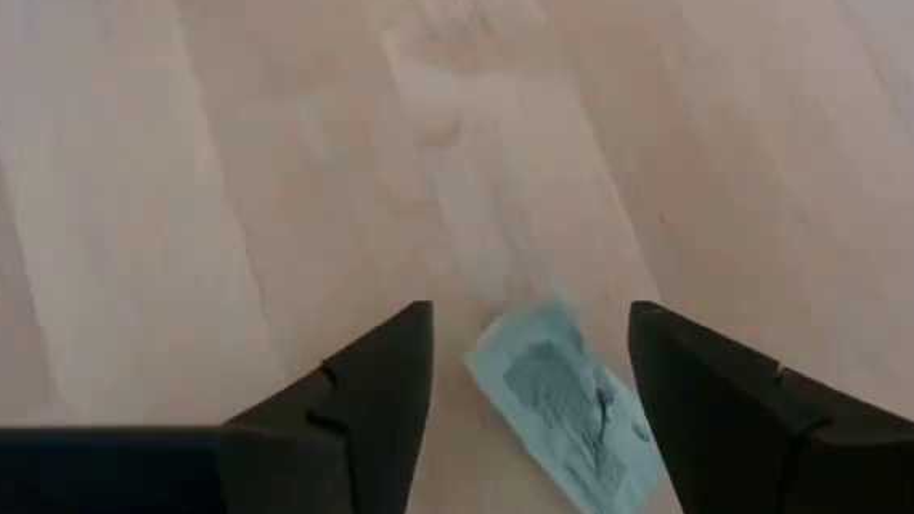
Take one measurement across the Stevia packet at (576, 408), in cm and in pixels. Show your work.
Real size ≈ 2.9 cm
Endpoints: (524, 449), (616, 378)
Size in pixels = √((616 − 524)² + (449 − 378)²) = 116 px
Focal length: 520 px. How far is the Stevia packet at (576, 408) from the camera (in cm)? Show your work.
Depth = focal length × real size / size in pixels = 520 × 2.9 / 116 = 13.0 cm
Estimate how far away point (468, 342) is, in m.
0.13
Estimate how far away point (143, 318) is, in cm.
11.9
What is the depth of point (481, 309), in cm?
13.0
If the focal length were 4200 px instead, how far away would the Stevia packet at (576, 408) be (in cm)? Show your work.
Depth = focal length × real size / size in pixels = 4200 × 2.9 / 116 = 105.0 cm
